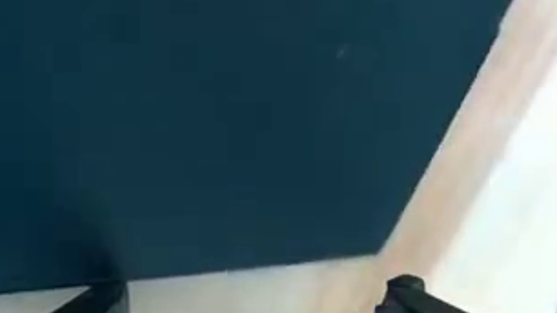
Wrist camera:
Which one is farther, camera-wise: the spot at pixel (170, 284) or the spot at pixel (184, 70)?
The spot at pixel (170, 284) is more distant.
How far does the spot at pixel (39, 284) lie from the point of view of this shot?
It's roughly 11.6 centimetres from the lens.
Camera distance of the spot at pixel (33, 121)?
Roughly 10.1 centimetres from the viewpoint.
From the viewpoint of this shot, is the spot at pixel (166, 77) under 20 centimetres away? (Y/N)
Y.
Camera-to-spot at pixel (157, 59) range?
Roughly 10.9 centimetres from the viewpoint.
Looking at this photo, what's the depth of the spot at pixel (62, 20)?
Its depth is about 9.7 centimetres.
